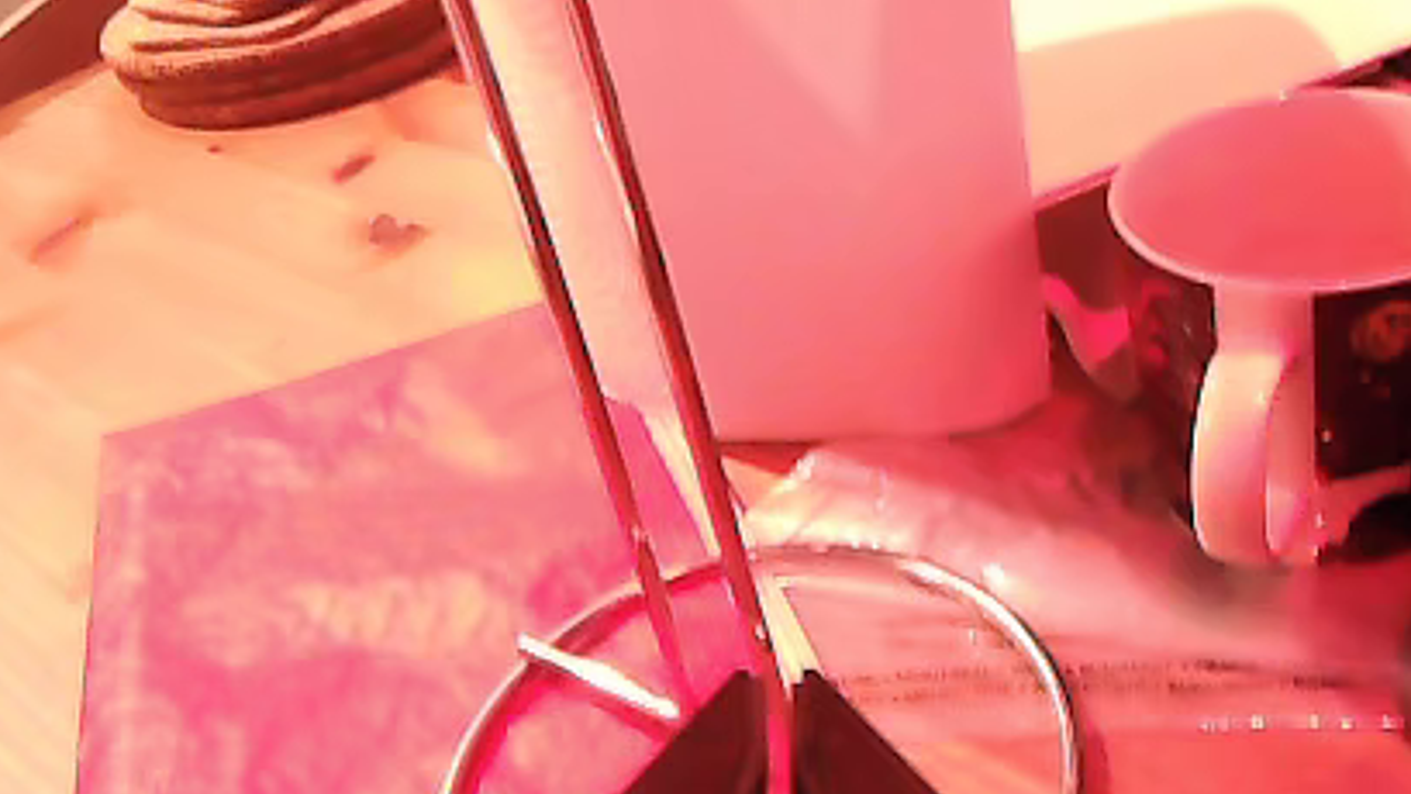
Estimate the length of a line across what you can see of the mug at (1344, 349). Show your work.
True size ≈ 9.8 cm
Endpoints: (1301, 91), (1371, 509)
Apparent size = √((1371 − 1301)² + (509 − 91)²) = 424 px
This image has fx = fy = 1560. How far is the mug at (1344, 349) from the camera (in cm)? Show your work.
Depth = focal length × true size ÷ apparent size = 1560 × 9.8 ÷ 424 = 36.1 cm
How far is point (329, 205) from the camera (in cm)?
62.6
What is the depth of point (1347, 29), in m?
0.37
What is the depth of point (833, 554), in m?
0.39
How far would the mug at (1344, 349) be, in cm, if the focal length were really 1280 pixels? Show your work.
Depth = focal length × true size ÷ apparent size = 1280 × 9.8 ÷ 424 = 29.6 cm
